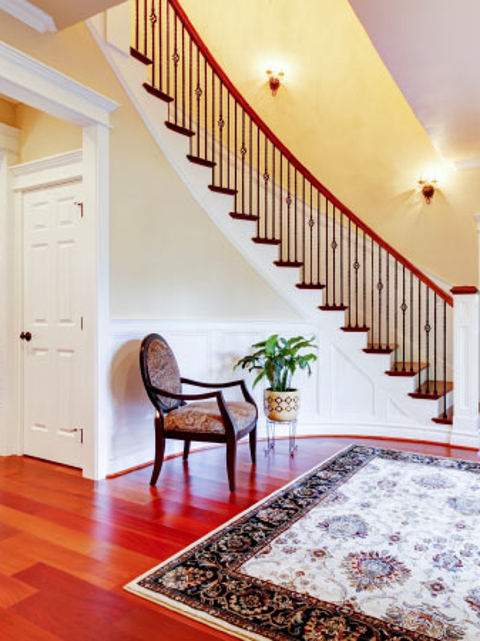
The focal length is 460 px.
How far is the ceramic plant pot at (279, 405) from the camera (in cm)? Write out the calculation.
Opposite edges: (263, 404), (299, 404)
True size ≈ 29.3 cm
Size in pixels = 299 − 263 = 36 px
Depth = focal length × true size ÷ size in pixels = 460 × 29.3 ÷ 36 = 374.4 cm
